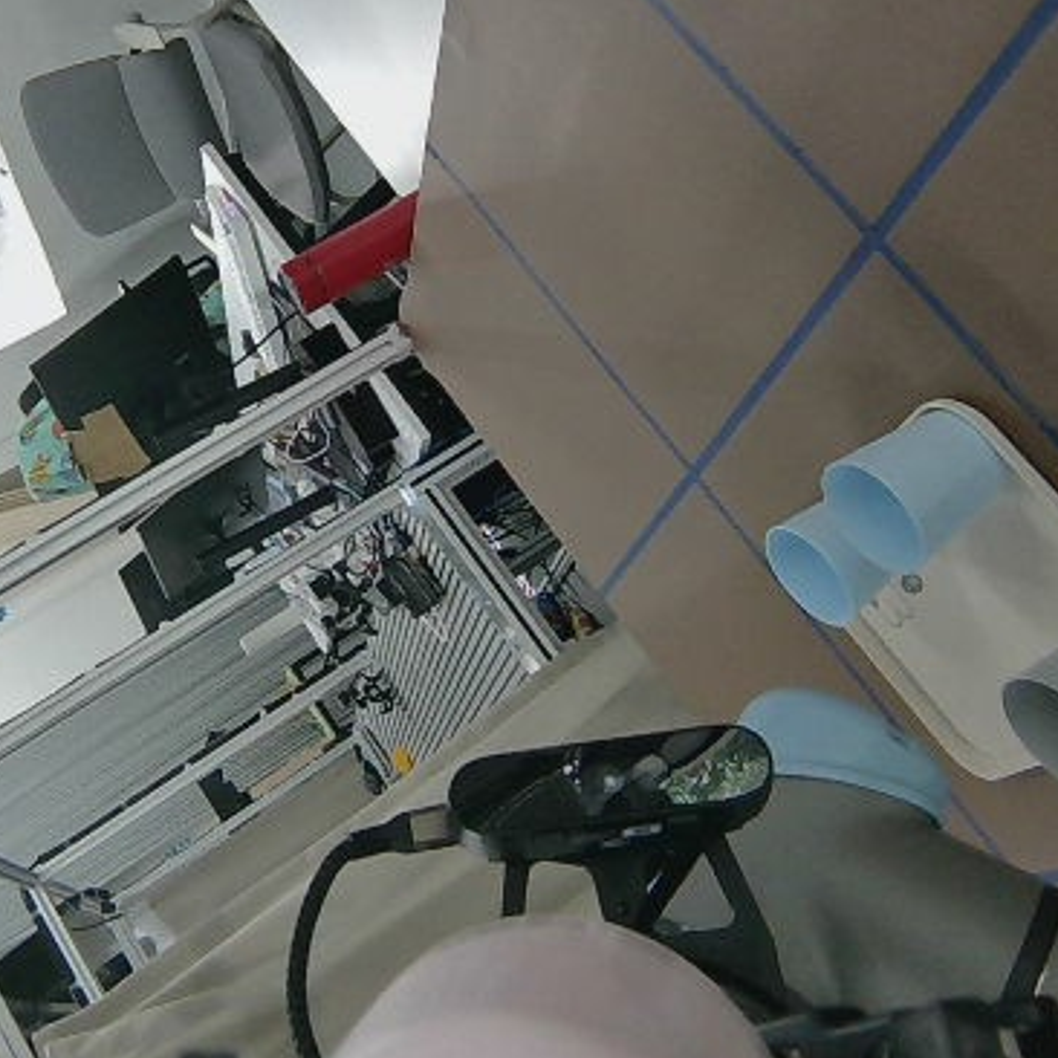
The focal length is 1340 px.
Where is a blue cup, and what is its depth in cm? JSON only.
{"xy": [906, 492], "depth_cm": 74.6}
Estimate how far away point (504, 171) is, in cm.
115.5
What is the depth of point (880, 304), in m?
0.808
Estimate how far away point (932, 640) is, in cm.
95.2
